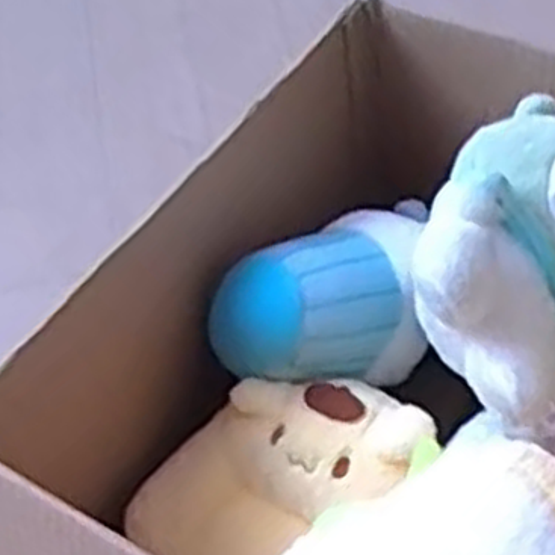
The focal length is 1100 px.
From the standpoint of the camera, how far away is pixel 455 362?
0.63 meters

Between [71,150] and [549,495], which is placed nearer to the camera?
[549,495]

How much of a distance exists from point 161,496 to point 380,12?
0.36 metres

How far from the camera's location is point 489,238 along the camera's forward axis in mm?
618

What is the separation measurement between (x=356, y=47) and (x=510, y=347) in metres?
0.25

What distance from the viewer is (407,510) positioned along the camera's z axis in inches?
21.76

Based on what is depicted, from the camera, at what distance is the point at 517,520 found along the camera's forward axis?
19.59 inches

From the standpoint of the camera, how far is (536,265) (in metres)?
0.63

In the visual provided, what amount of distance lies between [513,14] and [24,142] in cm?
54.3

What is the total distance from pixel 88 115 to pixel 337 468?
2.059 ft

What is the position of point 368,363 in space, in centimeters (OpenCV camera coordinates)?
(5.9, 5.6, 71.4)

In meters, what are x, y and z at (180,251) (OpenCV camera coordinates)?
(-0.059, -0.016, 0.677)

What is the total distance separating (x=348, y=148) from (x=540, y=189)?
0.17m

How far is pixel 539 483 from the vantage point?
1.668 feet

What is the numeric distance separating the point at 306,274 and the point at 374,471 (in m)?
0.13

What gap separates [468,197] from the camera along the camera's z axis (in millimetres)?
615

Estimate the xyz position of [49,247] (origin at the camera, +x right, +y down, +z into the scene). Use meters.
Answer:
(-0.219, -0.029, 1.073)

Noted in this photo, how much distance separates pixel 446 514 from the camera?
20.84 inches

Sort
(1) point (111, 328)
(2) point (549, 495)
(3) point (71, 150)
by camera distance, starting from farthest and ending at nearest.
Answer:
(3) point (71, 150) → (1) point (111, 328) → (2) point (549, 495)

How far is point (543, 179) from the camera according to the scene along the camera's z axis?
64.2 cm

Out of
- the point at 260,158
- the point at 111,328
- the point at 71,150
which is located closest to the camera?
the point at 111,328

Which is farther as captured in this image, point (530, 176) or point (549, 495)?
point (530, 176)
